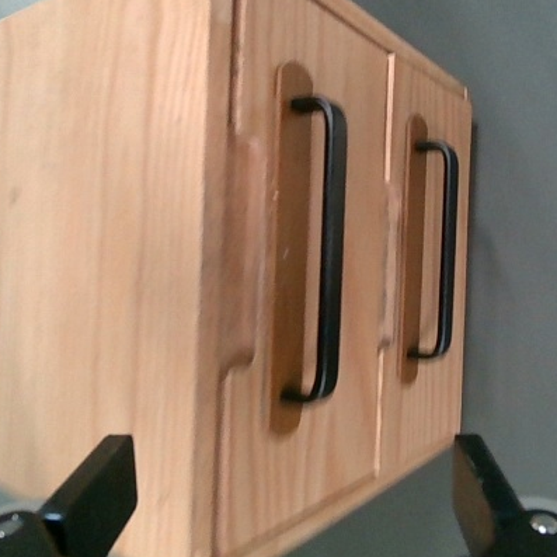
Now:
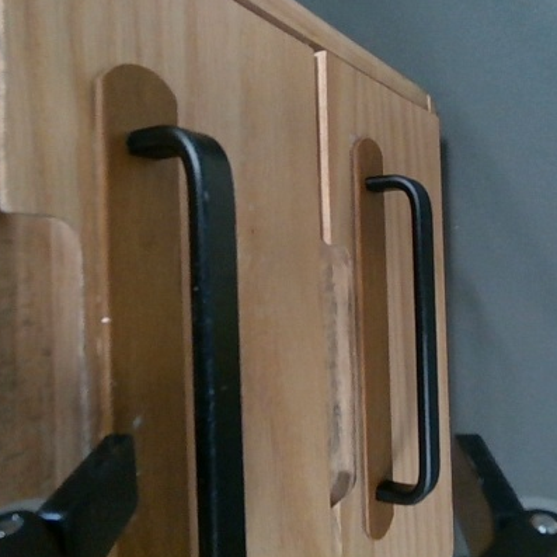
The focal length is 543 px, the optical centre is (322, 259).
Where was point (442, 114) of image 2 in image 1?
[476, 103]
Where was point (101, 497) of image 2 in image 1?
on the gripper
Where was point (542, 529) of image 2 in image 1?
on the gripper
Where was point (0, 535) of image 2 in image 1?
on the gripper
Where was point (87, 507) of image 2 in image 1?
on the gripper
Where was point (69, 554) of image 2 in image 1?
on the gripper
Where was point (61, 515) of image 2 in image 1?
on the gripper
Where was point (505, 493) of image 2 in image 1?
on the gripper
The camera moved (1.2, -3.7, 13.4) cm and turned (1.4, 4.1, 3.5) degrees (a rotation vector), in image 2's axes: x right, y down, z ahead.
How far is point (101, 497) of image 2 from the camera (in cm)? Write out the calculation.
Same point in image 1: it moves with the camera, so can't triangulate
Depth ≈ 11.9 cm
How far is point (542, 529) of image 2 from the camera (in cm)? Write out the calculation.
Same point in image 1: it moves with the camera, so can't triangulate
Depth ≈ 9.3 cm
